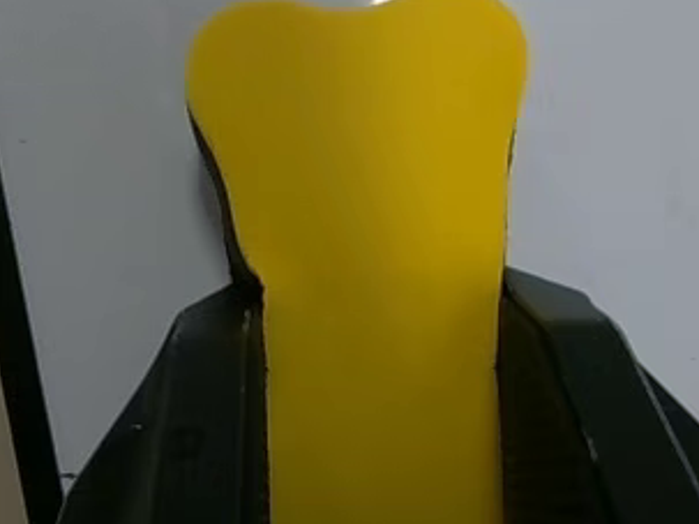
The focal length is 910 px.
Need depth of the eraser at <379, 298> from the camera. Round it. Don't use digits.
Nine centimetres.
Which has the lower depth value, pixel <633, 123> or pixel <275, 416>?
Pixel <275, 416>.
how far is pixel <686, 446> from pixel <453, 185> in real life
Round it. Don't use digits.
Three centimetres.
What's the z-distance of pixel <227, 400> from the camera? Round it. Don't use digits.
Seven centimetres.
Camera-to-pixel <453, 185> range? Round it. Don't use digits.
Nine centimetres.
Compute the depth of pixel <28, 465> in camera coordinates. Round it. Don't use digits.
Ten centimetres.
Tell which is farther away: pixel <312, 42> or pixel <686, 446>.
Pixel <312, 42>.
